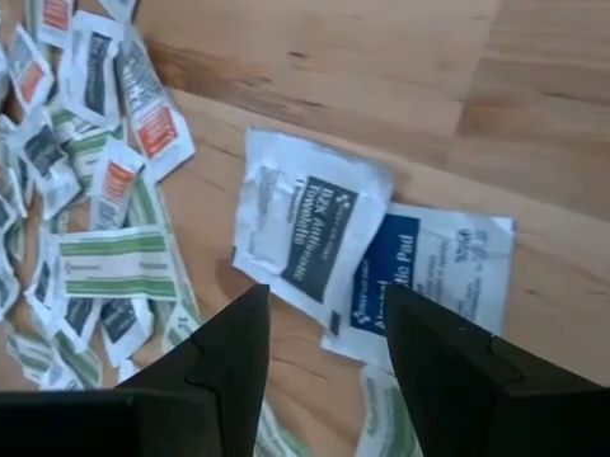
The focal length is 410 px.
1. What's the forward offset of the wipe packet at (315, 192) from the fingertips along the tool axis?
Roughly 1.3 inches
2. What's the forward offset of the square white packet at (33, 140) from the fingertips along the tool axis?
Roughly 5.7 inches
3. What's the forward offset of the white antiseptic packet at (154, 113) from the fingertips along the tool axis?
Roughly 3.5 inches
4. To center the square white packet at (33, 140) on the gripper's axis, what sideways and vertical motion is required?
6.3 inches to the left / 0.8 inches up
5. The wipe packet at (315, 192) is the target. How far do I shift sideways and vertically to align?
0.1 inches to the left / 0.8 inches up
